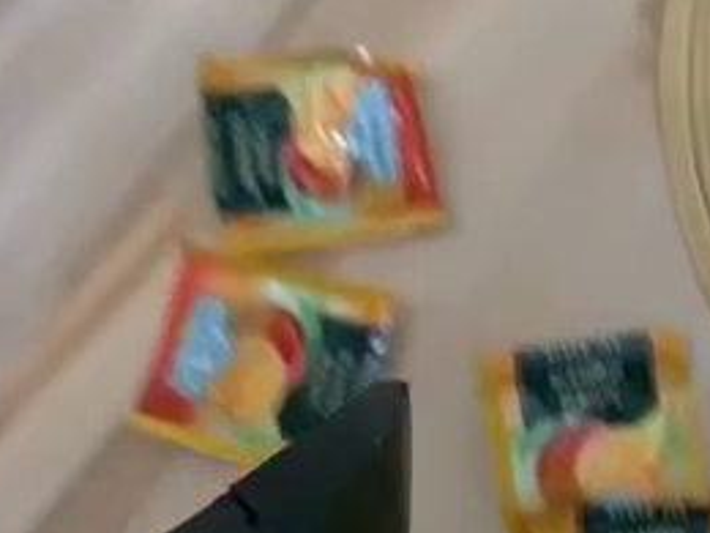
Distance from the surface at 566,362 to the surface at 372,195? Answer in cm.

About 8.4 centimetres

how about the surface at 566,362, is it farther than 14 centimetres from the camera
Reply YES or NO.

YES

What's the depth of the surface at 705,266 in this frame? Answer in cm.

About 26.9 centimetres

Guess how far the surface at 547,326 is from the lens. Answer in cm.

About 28.1 centimetres

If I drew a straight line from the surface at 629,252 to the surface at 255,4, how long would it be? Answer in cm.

About 15.8 centimetres

